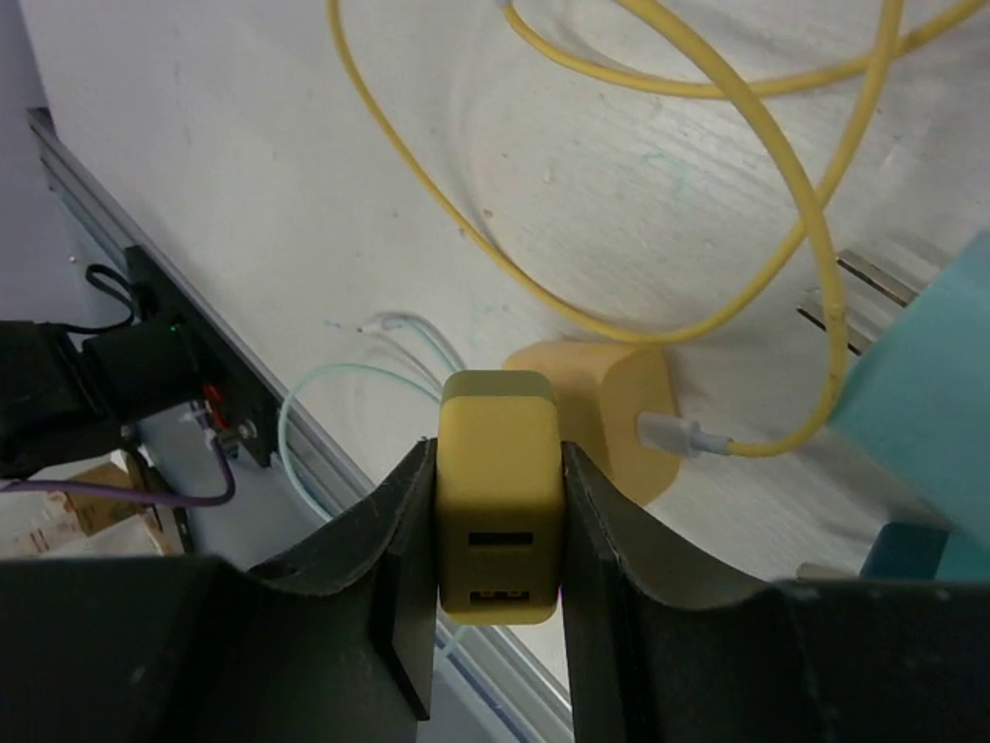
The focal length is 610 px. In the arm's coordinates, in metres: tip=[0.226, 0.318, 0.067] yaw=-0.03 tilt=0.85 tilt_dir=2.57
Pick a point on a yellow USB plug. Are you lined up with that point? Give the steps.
Yellow USB plug: pixel (500, 472)
Spot straight below the gripper: (558, 421)
Gap right in the picture ≈ 0.020 m, ignoring height (the point only appears left of the landing spot because of the viewpoint)
Gap up in the picture ≈ 0.015 m, ignoring height (the point only appears below the landing spot because of the viewpoint)
Picture right, in the arm's axes = (cos(yaw), sin(yaw)) = (cos(-0.03), sin(-0.03)) = (1.000, -0.030)
Picture up, in the arm's axes = (-sin(yaw), cos(yaw)) = (0.030, 1.000)
Move = gap right · picture right + gap up · picture up = 0.020 · (1.000, -0.030) + 0.015 · (0.030, 1.000) = (0.020, 0.014) m
Goal = tip + move = (0.226, 0.318) + (0.020, 0.014) = (0.246, 0.332) m
Length of the move = √(0.020² + 0.014²) = 0.024 m
Lined up (within 0.02 m)? 0.024 ≥ 0.02, so no
